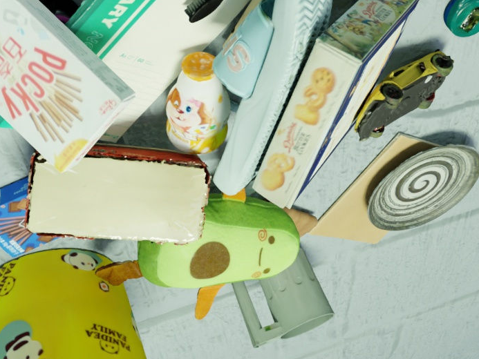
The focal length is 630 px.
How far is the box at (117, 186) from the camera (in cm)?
61.5
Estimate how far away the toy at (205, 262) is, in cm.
74.1
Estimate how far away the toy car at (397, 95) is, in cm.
69.8
